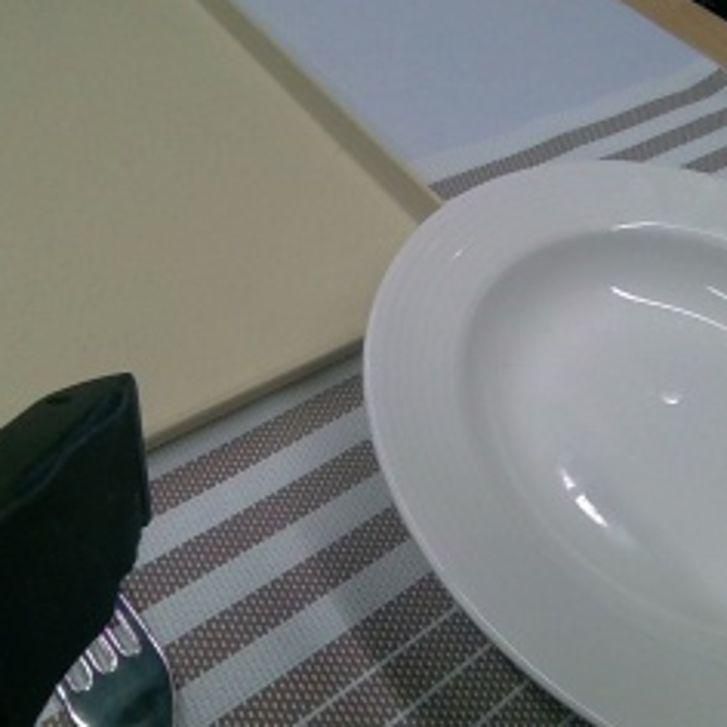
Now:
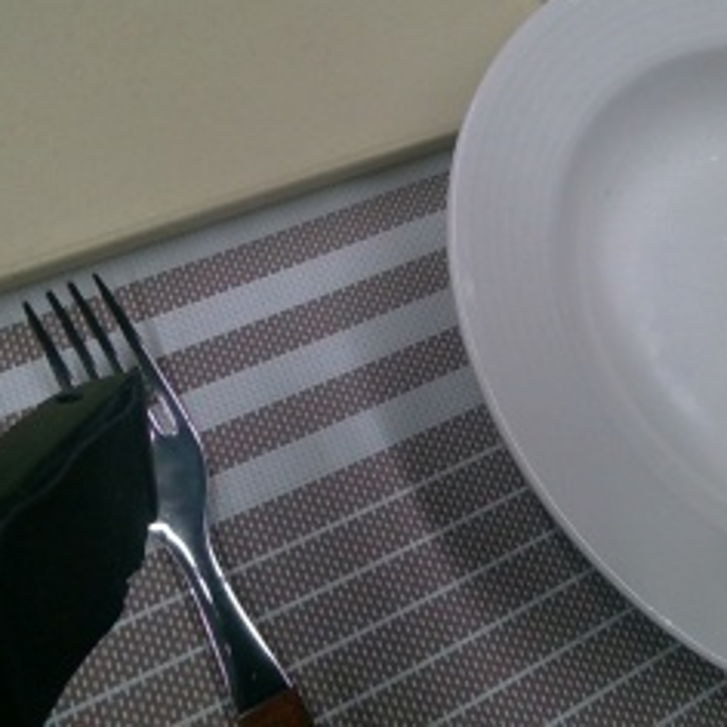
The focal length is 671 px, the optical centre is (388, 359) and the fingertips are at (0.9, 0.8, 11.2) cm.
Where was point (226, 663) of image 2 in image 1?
out of view
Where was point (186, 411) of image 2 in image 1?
[147, 627]
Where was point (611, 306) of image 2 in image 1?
[529, 458]
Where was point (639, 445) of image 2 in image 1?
[579, 577]
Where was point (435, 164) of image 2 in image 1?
[347, 369]
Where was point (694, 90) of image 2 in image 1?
[552, 273]
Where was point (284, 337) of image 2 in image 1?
[237, 539]
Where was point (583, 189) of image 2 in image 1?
[481, 362]
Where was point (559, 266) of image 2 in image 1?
[471, 429]
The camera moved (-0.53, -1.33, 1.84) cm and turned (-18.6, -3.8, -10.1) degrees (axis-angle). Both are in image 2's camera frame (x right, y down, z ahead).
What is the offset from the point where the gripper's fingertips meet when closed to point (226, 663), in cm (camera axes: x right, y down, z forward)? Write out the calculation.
Match in image 1: out of view, so can't triangulate
Depth ≈ 15.4 cm
Right of the camera = (x - centre x) × depth / focal length = (226 - 388) × 15.4 / 671 = -3.7 cm
Down from the camera = (y - centre y) × depth / focal length = (663 - 359) × 15.4 / 671 = 7.0 cm
Offset = (right, down, depth) - fingertips = (-3.7, 7.0, 15.4) - (0.9, 0.8, 11.2) = (-4.6, 6.2, 4.2) cm
Would closing now pinch that exact spot? no
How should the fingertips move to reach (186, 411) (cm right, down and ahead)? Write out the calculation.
Match in image 1: (147, 627)
Lens distortion: small
Without the rotation = (147, 627) rotated by (18.6, 3.8, 10.1) degrees = (188, 356)
Shift in y = 356 - 411 = -55 px
Pixels from centre = 356 - 359 = -3 px
Depth = (focal length × move down - pixels from centre × move ahead) / shift = (671 × (-1.33) - (-3) × 1.84) / (-55) = (-892.43 - (-5.52)) / (-55) = -886.91 / (-55) = 16.1 cm
Right of the camera = (x - centre x) × depth / focal length = (186 - 388) × 16.1 / 671 = -4.8 cm
Down from the camera = (y - centre y) × depth / focal length = (411 - 359) × 16.1 / 671 = 1.2 cm
Offset = (right, down, depth) - fingertips = (-4.8, 1.2, 16.1) - (0.9, 0.8, 11.2) = (-5.7, 0.4, 4.9) cm
Would closing now pinch that exact spot? no
